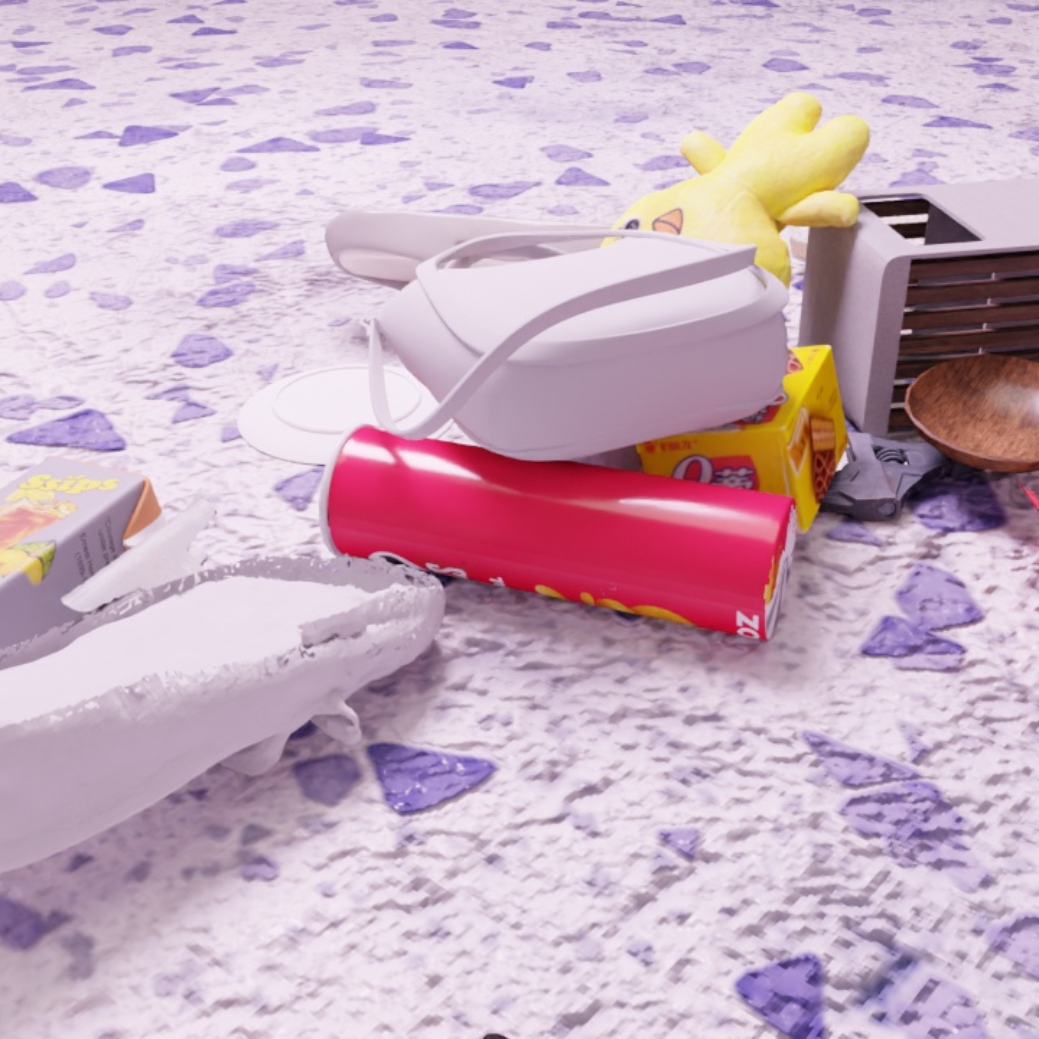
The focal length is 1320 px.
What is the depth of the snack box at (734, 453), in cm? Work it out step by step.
Opposite edges: (635, 448), (846, 448)
Real size ≈ 11.2 cm
Apparent size = 846 - 635 = 211 px
Depth = focal length · real size / apparent size = 1320 · 11.2 / 211 = 70.1 cm
